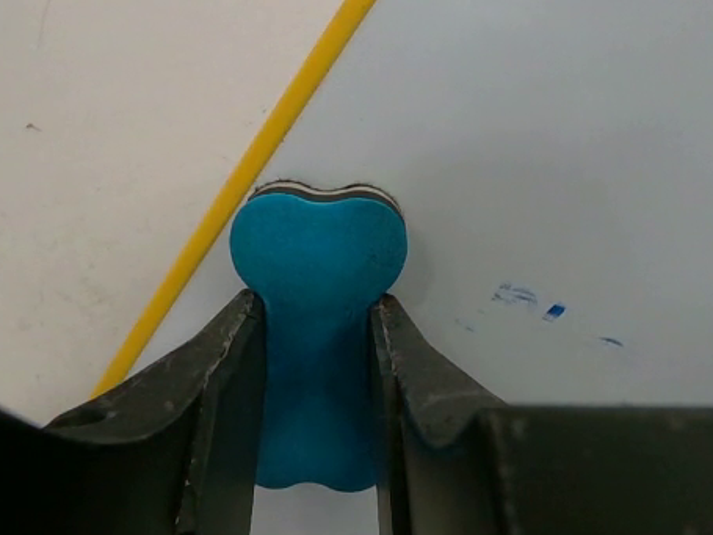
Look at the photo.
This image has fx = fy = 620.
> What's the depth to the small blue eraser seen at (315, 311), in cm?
13.3
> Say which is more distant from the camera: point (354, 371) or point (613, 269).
point (613, 269)
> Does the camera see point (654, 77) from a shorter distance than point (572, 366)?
Yes
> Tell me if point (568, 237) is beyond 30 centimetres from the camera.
No
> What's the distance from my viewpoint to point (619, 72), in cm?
13.5
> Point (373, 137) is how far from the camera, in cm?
14.0
